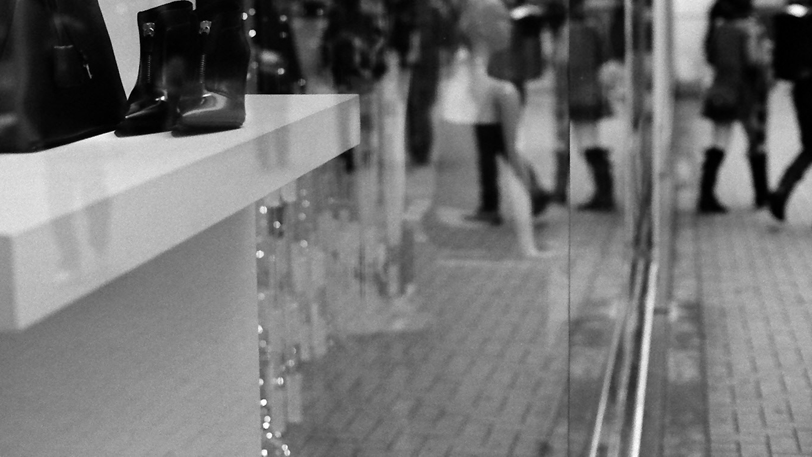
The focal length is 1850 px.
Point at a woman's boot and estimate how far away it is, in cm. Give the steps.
Position in the image: (160, 68)
Endpoints: (142, 133), (176, 1)
Size in the image = √((176 − 142)² + (133 − 1)²) = 136 px
Actual size ≈ 20.4 cm
Distance = focal length × actual size ÷ size in the image = 1850 × 20.4 ÷ 136 = 277.5 cm
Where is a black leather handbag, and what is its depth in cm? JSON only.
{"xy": [27, 34], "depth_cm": 253.5}
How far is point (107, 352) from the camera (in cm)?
306.8
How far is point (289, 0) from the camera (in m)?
3.58
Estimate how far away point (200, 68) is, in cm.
274.4
